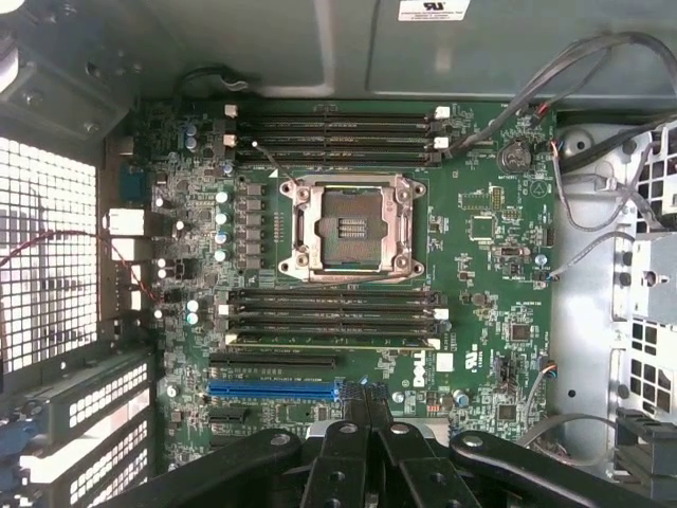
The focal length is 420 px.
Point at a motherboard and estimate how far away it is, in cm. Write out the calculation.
Location: (332, 253)
Opposite edges: (152, 284), (548, 271)
Size in the image = sqrt((548 - 152)^2 + (284 - 271)^2) = 396 px
Actual size ≈ 28.5 cm
Depth = focal length * actual size / size in the image = 420 * 28.5 / 396 = 30.2 cm
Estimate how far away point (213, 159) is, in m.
0.300
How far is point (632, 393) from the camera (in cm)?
29.8
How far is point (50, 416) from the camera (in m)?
0.198
